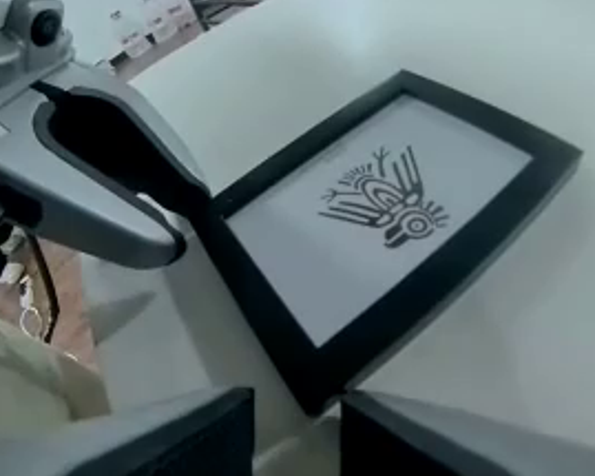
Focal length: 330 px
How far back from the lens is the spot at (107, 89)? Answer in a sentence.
Relative to the camera, the spot at (107, 89) sits at a depth of 15.4 cm.
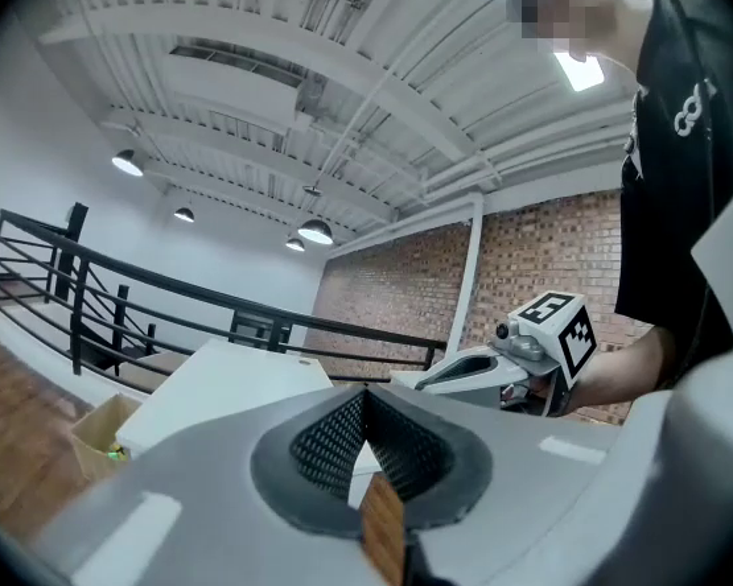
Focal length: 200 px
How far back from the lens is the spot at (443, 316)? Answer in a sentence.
Relative to the camera, the spot at (443, 316) sits at a depth of 208.6 cm.
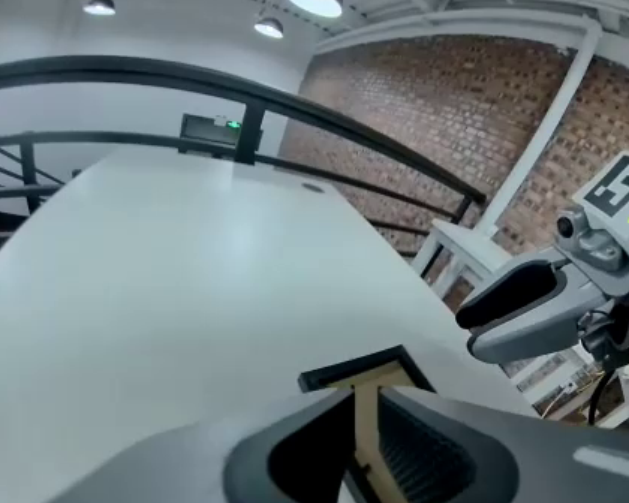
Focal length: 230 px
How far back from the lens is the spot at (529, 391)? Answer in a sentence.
Relative to the camera, the spot at (529, 391) sits at a depth of 47.9 cm.
